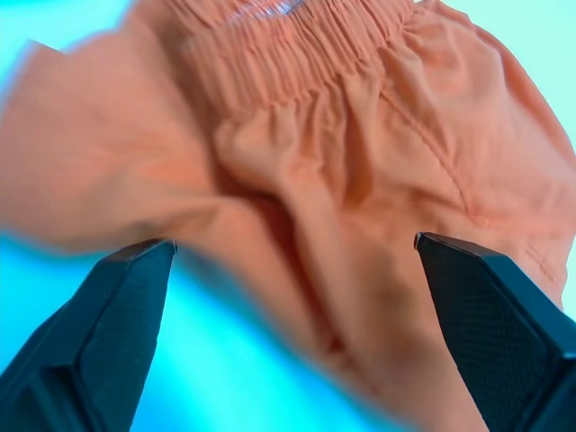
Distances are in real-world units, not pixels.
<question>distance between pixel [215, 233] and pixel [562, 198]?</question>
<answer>Roughly 5.4 in in a straight line.</answer>
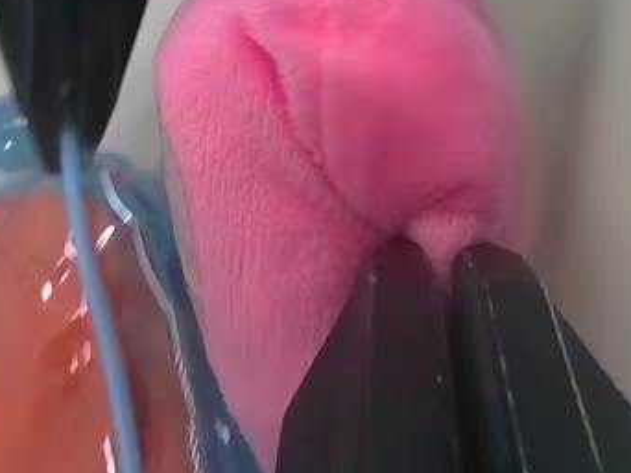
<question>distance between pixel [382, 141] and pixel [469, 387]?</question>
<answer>Roughly 1.3 in in a straight line.</answer>
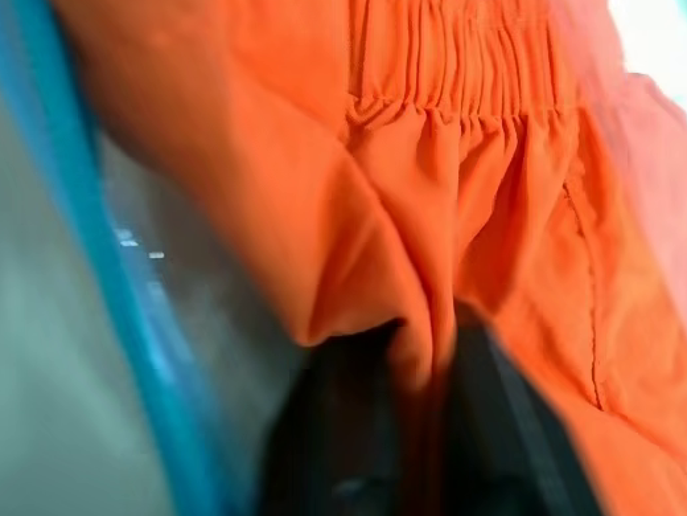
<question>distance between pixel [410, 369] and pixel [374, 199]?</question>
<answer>Roughly 1.0 in in a straight line.</answer>
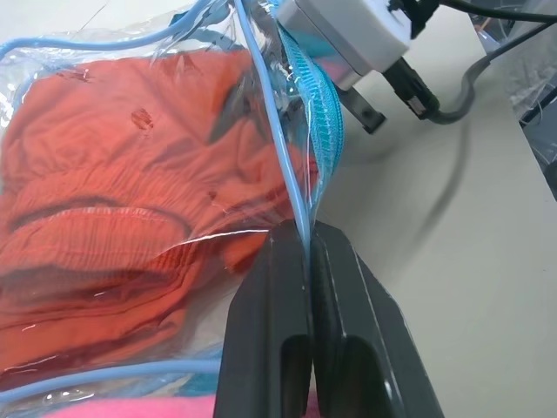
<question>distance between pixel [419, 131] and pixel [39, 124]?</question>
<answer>Roughly 9.1 in in a straight line.</answer>
